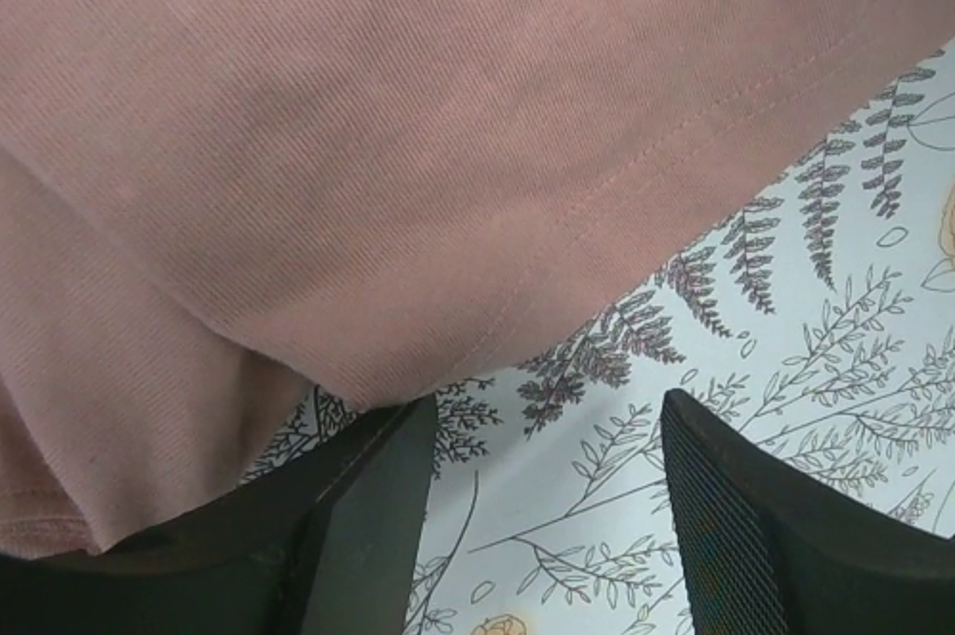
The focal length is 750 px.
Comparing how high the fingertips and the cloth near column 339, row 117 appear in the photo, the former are lower.
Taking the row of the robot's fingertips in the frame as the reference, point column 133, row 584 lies below it.
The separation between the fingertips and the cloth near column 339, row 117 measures 7 cm.
